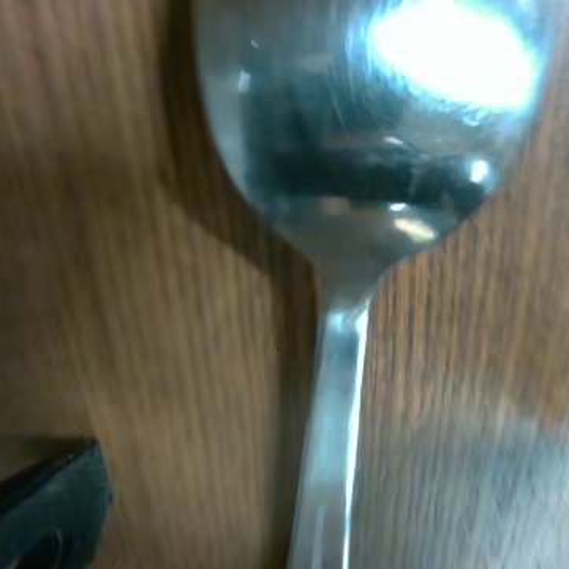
### In the wrist view, how should the gripper be shifted to sit in line with the shiny spoon @ column 372, row 94?
Right: 0.3 cm; up: 6.6 cm.

